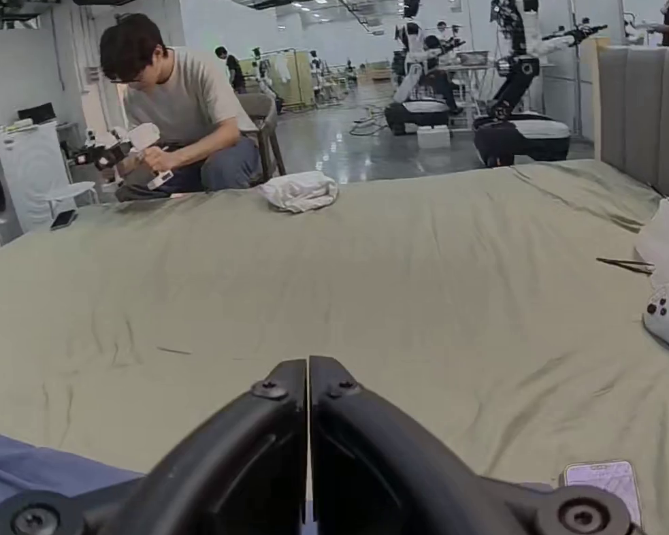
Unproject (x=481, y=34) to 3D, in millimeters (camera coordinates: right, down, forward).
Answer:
(2198, -3255, 4621)

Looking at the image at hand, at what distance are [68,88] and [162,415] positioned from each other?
809.8 cm

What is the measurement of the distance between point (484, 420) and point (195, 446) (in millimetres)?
370

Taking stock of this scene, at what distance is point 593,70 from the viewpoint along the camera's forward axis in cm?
89.8

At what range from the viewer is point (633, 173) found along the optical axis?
2.661 feet

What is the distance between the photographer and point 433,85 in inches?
156.98

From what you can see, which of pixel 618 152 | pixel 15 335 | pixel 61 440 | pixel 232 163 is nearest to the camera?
pixel 61 440

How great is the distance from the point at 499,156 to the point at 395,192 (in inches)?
71.56

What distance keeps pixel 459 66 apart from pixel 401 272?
3.821 metres

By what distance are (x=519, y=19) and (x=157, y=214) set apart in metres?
2.467

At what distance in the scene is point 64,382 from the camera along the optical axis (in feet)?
1.488

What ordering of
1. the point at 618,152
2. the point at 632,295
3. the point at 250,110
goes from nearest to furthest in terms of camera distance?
the point at 632,295 → the point at 618,152 → the point at 250,110

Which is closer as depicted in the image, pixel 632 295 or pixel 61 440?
pixel 61 440

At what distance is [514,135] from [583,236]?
1982mm

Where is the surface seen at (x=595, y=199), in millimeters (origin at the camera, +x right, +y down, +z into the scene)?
(602, -130, 755)

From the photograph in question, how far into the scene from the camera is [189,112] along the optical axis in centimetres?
127.0

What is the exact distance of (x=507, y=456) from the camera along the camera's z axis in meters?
0.324

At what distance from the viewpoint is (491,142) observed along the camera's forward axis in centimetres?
241.8

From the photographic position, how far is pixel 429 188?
3.278 ft

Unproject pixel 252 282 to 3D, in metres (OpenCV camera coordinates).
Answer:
(-0.142, 0.029, 0.671)

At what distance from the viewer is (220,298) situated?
0.638 metres

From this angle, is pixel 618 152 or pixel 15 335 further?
pixel 618 152
